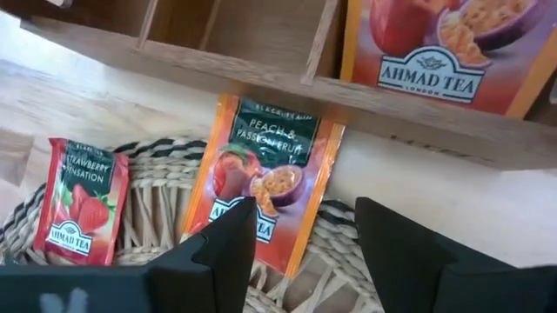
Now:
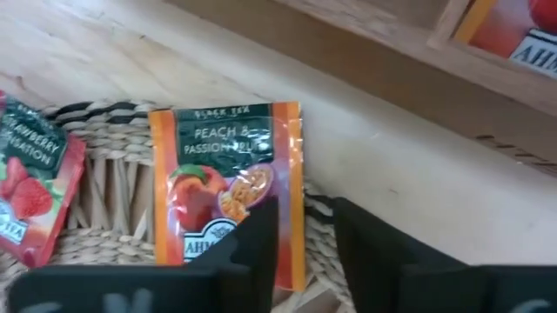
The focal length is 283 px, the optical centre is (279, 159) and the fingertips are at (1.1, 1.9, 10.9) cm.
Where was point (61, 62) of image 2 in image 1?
[82, 133]
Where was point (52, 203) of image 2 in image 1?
[109, 214]
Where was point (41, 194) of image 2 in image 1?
[100, 208]
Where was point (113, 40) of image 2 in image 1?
[117, 111]
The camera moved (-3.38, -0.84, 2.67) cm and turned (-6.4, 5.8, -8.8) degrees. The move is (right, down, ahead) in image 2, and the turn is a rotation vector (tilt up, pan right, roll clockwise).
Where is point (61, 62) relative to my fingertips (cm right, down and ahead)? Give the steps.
Match in image 1: (82, 133)
Lens distortion: small
Corrected for the turn = (82, 133) rotated by (6.4, -5.8, 8.8) degrees = (40, 62)
Shift in x = 40 - 61 = -21 px
Pixels from centre = 40 - 279 = -239 px
Depth = (focal length * move right - pixels from centre * move ahead) / shift = (283 * (-3.38) - (-239) * 2.67) / (-21) = (-956.54 - (-638.13)) / (-21) = -318.41 / (-21) = 15.2 cm
Right of the camera: about -11.9 cm
Down from the camera: about -5.3 cm
From the fingertips = (right, down, depth) - fingertips = (-11.9, -5.3, 15.2) - (1.1, 1.9, 10.9) = (-13.0, -7.2, 4.3) cm
Would the fingertips close on that exact spot? no
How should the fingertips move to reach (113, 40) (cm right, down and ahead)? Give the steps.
Match in image 1: (117, 111)
Lens distortion: small
Corrected for the turn = (117, 111) rotated by (6.4, -5.8, 8.8) degrees = (83, 44)
Shift in x = 83 - 113 = -30 px
Pixels from centre = 83 - 279 = -196 px
Depth = (focal length * move right - pixels from centre * move ahead) / shift = (283 * (-3.38) - (-196) * 2.67) / (-30) = (-956.54 - (-523.32)) / (-30) = -433.22 / (-30) = 14.4 cm
Right of the camera = (x - centre x) * depth / focal length = (113 - 279) * 14.4 / 283 = -8.4 cm
Down from the camera = (y - centre y) * depth / focal length = (40 - 159) * 14.4 / 283 = -6.1 cm
From the fingertips = (right, down, depth) - fingertips = (-8.4, -6.1, 14.4) - (1.1, 1.9, 10.9) = (-9.5, -8.0, 3.5) cm
Would the fingertips close on that exact spot? no
